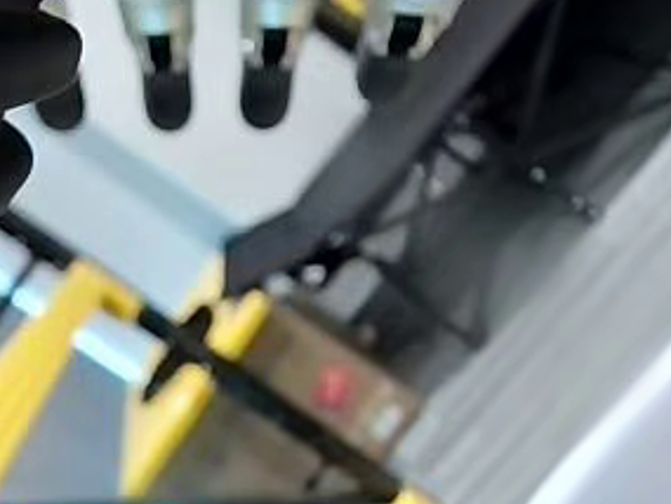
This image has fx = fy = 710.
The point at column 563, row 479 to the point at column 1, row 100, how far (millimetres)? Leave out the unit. 329
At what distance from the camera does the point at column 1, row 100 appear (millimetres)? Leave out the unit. 55
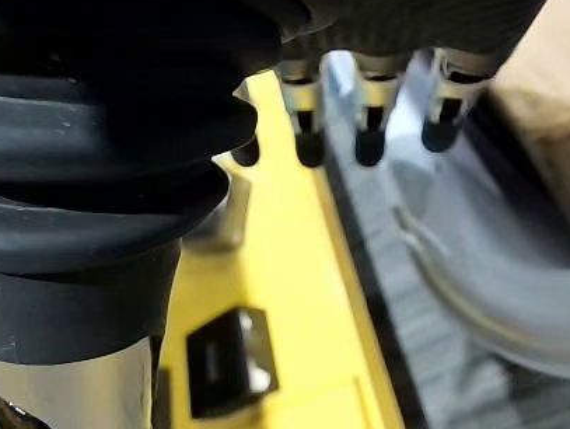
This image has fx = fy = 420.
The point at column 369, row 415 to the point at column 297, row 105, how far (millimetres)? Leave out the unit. 395
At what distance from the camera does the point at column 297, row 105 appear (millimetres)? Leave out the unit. 132
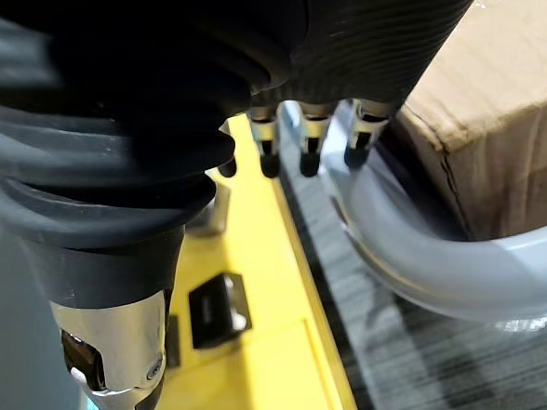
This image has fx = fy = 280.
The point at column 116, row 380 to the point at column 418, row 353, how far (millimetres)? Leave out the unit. 554
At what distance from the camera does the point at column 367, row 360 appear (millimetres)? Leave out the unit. 531
